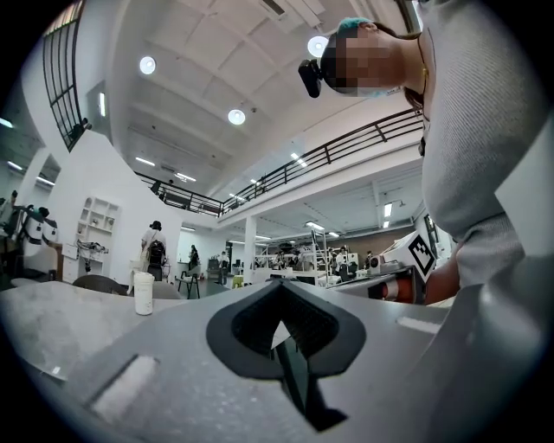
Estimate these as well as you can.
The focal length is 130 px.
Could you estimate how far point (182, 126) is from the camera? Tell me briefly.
I'd estimate 4.11 meters.
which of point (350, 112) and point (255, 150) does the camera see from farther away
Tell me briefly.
The more distant is point (255, 150).
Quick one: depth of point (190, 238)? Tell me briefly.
The depth is 5.02 meters.
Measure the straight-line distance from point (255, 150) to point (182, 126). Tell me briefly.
Somewhere around 3.42 meters.
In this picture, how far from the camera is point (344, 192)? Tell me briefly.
Maybe 3.07 meters.
